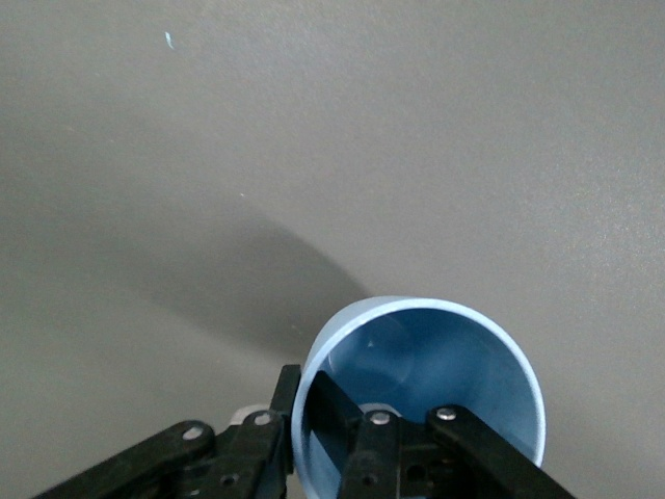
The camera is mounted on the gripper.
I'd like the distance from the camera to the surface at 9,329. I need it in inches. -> ~10.1 in
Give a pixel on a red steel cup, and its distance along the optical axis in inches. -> no red steel cup visible
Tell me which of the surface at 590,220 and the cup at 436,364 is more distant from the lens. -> the surface at 590,220
